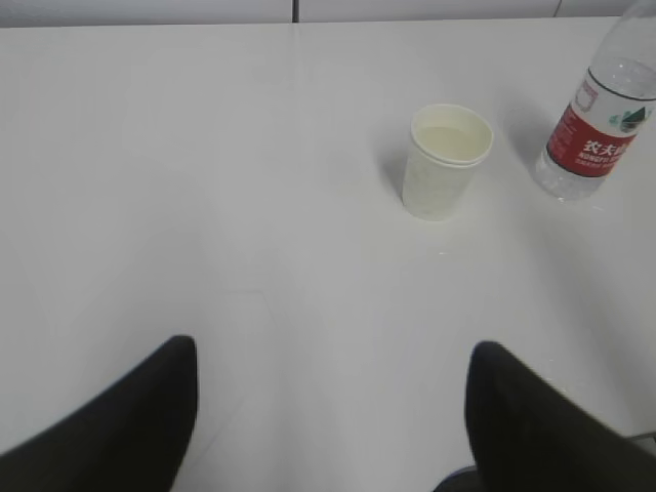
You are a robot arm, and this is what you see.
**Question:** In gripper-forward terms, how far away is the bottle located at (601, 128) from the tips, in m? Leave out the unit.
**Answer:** 0.330

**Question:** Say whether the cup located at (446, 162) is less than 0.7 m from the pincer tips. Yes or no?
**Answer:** yes

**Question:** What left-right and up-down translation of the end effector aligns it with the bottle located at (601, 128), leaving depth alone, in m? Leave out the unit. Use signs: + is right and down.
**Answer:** 0.223, -0.004

